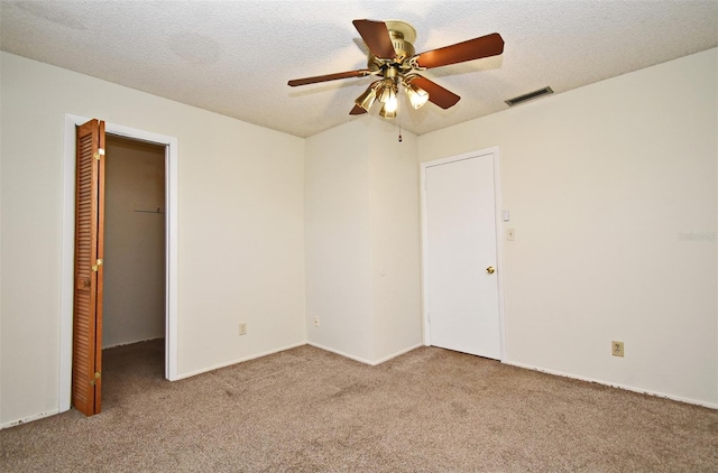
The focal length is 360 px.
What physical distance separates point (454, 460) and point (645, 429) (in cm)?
123

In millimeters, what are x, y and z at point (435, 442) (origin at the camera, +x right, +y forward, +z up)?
(441, 2053, -1182)

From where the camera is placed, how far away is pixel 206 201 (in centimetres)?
329

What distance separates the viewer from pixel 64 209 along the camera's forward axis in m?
2.51

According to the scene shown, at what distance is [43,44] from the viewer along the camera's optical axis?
223 centimetres

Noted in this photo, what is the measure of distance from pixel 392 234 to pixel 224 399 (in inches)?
82.4

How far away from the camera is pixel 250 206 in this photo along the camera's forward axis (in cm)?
362

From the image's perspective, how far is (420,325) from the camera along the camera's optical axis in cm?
398

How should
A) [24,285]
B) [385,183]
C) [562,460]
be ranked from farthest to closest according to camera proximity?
1. [385,183]
2. [24,285]
3. [562,460]

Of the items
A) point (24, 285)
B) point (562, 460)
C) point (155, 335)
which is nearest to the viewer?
point (562, 460)

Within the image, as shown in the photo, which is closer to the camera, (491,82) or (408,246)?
(491,82)

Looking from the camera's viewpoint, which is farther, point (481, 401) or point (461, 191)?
point (461, 191)

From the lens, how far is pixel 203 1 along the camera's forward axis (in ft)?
6.03

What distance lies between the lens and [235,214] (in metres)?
3.49

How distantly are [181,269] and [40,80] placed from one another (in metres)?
1.64

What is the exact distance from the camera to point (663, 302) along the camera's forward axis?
8.41ft

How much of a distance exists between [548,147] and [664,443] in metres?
2.23

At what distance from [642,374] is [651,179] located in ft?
4.71

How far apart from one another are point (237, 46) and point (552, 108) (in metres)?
2.57

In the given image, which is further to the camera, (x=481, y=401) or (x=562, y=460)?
(x=481, y=401)

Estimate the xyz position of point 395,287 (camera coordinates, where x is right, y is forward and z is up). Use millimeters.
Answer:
(377, 3699, -528)

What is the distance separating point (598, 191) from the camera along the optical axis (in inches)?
112

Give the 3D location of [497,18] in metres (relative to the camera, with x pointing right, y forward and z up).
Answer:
(0.77, 2.00, 1.22)
